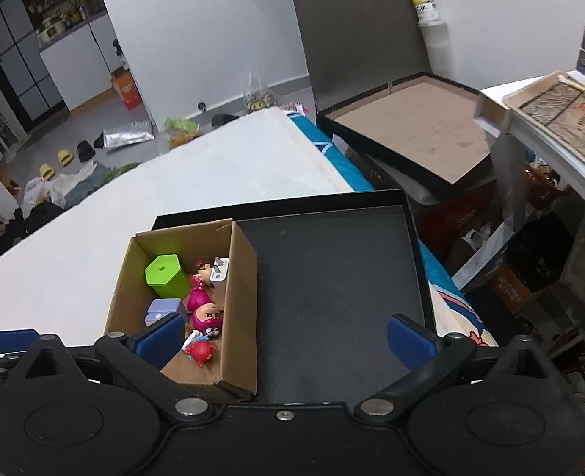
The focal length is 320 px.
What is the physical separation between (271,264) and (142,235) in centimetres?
18.6

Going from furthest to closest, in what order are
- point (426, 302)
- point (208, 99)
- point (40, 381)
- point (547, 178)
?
point (208, 99)
point (547, 178)
point (426, 302)
point (40, 381)

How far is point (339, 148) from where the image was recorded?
26.02 inches

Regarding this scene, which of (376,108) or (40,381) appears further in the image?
(376,108)

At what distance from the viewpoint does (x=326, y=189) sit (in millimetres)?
516

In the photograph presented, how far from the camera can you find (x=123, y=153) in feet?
5.131

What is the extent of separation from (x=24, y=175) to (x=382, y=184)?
256.3 cm

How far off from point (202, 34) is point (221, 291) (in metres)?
1.367

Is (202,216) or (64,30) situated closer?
(202,216)

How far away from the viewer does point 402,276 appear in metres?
0.399

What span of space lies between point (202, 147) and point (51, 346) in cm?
64.8

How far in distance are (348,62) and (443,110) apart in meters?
0.272

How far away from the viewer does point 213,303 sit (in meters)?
0.409

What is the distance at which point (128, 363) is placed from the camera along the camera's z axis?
69 millimetres

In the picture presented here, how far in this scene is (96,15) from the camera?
1.685 m

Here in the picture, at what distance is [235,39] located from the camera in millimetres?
1318

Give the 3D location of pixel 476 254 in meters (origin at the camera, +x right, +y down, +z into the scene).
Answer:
(0.433, 0.038, 0.652)

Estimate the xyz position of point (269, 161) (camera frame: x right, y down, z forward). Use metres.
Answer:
(-0.043, -0.145, 0.586)

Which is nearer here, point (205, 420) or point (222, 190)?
point (205, 420)

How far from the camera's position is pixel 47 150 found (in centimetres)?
189.7

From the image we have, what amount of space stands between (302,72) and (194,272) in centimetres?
153.0

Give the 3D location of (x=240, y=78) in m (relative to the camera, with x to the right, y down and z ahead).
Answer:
(-0.268, -0.836, 1.489)

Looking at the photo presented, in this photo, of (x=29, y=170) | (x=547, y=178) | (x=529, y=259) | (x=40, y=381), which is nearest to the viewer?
(x=40, y=381)
